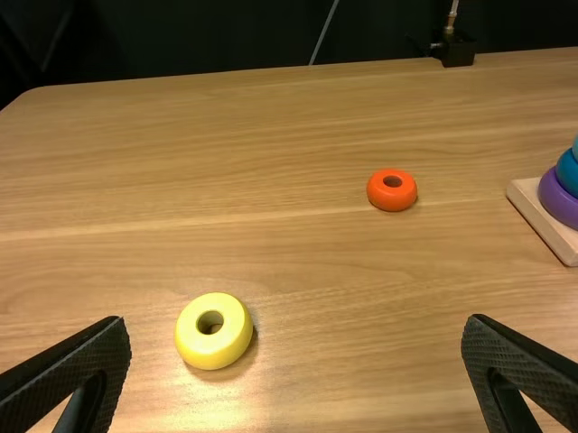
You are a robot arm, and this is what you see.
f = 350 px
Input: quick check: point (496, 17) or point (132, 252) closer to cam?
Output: point (132, 252)
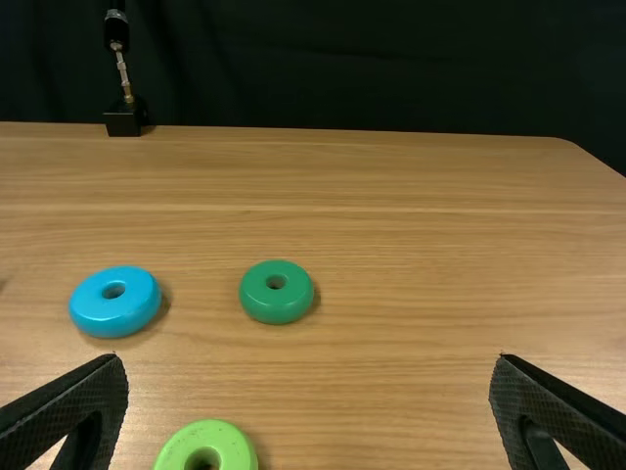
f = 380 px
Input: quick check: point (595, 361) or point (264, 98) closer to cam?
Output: point (595, 361)
